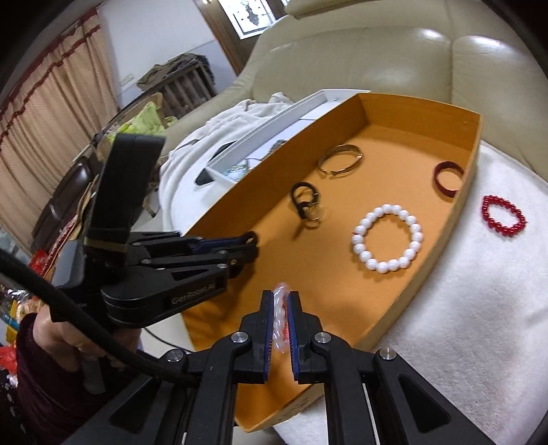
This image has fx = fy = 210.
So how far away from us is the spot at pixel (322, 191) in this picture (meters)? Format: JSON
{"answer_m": 0.243}

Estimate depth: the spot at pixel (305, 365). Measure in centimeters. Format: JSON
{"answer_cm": 7.0}

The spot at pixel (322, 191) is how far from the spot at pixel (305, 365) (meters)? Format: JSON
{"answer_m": 0.207}

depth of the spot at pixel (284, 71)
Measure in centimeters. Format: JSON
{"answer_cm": 51.5}

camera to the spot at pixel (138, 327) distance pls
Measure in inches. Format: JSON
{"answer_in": 3.5}

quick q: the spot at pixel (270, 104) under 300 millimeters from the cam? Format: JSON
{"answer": false}

